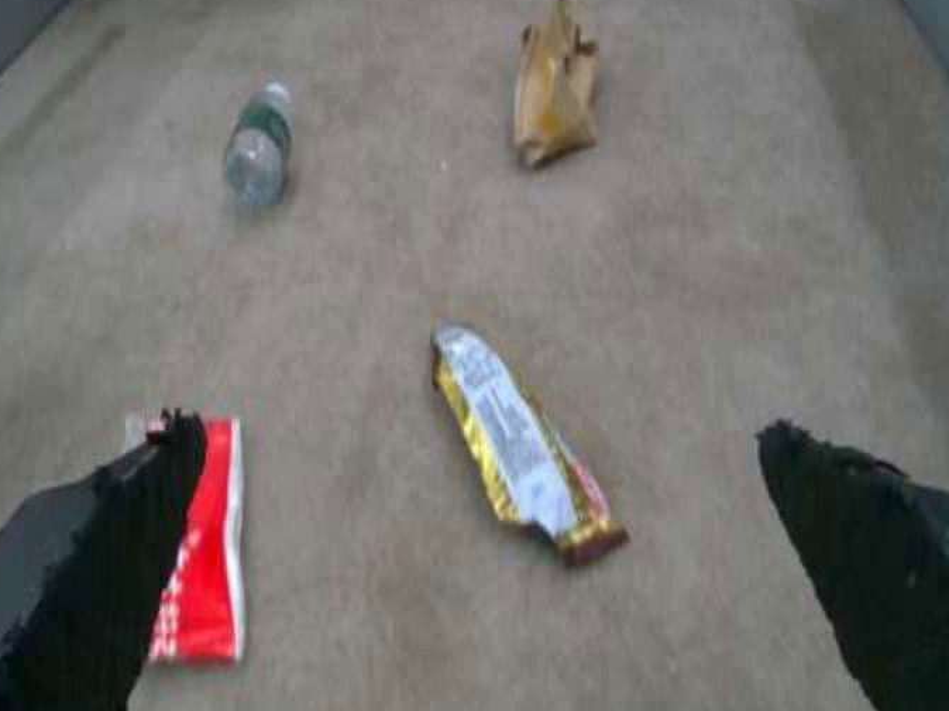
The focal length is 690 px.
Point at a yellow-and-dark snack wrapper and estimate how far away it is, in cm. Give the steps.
Pixel: (522, 442)
Edge pixels: (480, 472), (545, 421)
Apparent size = √((545 − 480)² + (472 − 421)²) = 83 px
True size ≈ 5.2 cm
Depth = focal length × true size ÷ apparent size = 690 × 5.2 ÷ 83 = 43.2 cm
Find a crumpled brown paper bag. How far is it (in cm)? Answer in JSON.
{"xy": [556, 81], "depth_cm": 67.4}
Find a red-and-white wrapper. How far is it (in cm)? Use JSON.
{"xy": [212, 553], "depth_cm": 44.4}
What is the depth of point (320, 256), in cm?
65.3
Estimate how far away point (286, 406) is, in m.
0.54
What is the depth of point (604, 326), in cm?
54.7
